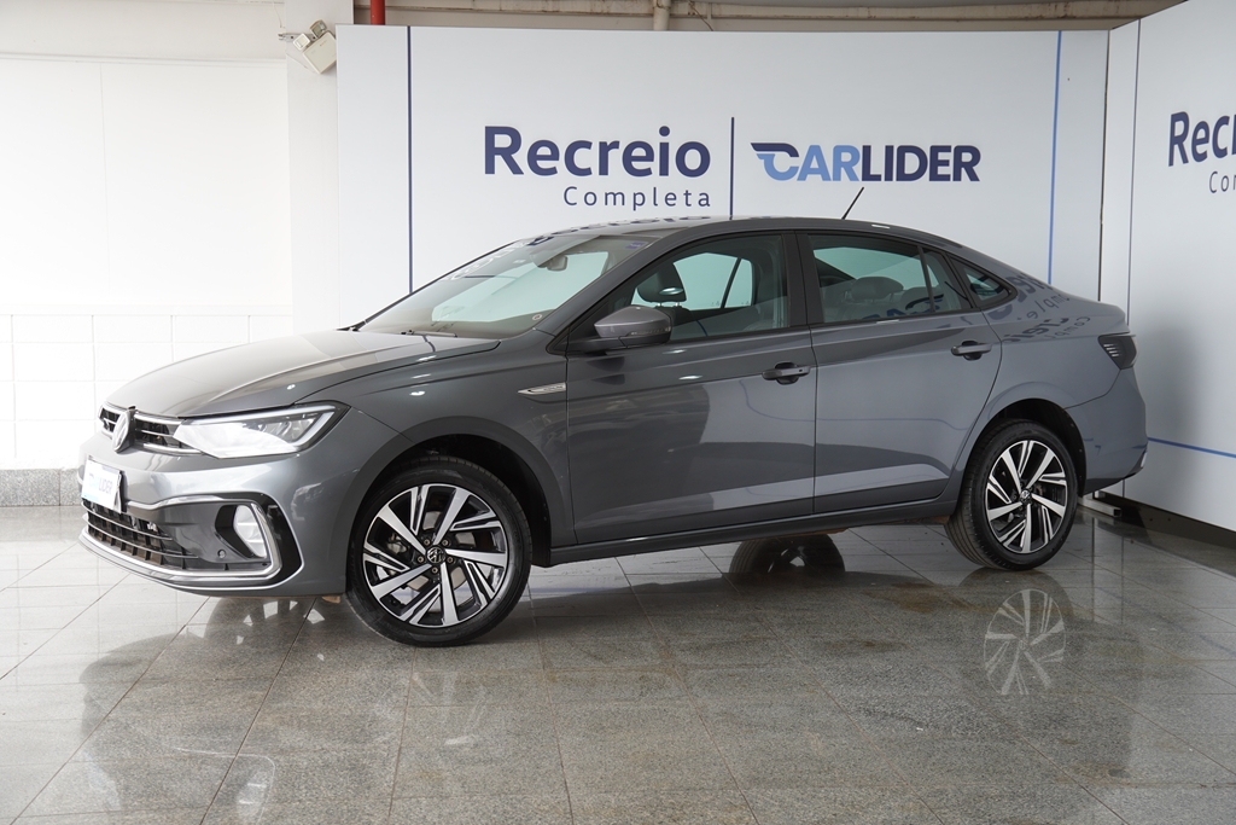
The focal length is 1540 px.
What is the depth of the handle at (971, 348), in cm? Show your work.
Endpoints: (952, 347), (987, 353)
True span ≈ 14.0 cm
Apparent span = √((987 - 952)² + (353 - 347)²) = 36 px
Distance = focal length · true span / apparent span = 1540 · 14.0 / 36 = 598.9 cm
